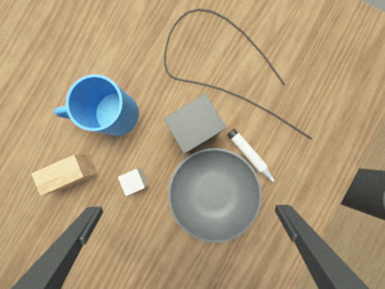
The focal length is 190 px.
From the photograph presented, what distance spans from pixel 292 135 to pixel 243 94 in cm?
11.2

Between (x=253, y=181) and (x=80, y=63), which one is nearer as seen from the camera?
(x=253, y=181)

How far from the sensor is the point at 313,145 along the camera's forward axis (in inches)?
12.96

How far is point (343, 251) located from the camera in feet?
3.847

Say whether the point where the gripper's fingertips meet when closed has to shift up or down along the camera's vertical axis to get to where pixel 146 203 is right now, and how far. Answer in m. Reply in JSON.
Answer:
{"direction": "down", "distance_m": 0.065}

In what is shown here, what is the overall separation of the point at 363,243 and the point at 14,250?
5.498ft

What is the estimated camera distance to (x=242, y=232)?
0.291 metres

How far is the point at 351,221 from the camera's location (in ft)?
3.868

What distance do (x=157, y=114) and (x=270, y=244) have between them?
30.1 centimetres

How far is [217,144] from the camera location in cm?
33.2

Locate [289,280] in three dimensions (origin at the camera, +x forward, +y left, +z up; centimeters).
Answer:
(32.1, -16.5, -23.2)

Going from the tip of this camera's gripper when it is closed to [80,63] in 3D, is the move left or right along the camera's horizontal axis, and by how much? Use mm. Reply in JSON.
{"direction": "left", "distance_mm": 203}

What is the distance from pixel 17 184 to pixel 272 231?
0.459 meters

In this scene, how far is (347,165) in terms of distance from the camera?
1.071 feet

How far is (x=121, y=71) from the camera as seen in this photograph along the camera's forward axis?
341 millimetres

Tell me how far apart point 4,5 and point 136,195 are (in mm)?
433

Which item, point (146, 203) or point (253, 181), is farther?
point (146, 203)

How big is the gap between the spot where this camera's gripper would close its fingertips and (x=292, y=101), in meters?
0.304

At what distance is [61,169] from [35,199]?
0.106 meters

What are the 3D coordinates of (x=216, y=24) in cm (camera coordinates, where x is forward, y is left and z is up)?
(34.1, -4.3, 21.8)

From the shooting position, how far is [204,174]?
327mm

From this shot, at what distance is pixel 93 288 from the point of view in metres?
0.327

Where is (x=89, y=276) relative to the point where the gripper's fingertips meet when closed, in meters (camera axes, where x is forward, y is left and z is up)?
(0.212, 0.177, -0.191)

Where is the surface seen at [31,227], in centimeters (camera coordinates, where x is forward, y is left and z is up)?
(33.3, 28.6, -14.8)

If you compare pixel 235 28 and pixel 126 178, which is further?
pixel 235 28
